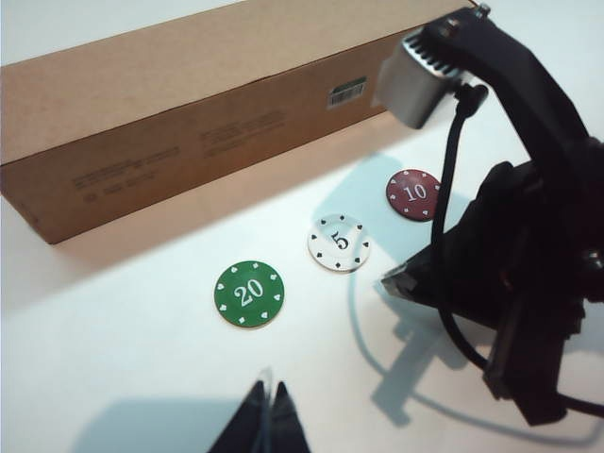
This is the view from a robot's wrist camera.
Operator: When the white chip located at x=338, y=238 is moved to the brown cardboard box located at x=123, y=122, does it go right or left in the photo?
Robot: Left
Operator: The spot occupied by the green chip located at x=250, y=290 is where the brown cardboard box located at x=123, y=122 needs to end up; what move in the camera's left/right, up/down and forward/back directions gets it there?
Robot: 5.6cm to the right, 8.5cm down and 3.3cm forward
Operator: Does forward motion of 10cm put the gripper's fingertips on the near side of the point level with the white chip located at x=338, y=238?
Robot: Yep
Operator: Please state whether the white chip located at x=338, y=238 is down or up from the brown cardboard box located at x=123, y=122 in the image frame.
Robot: Down
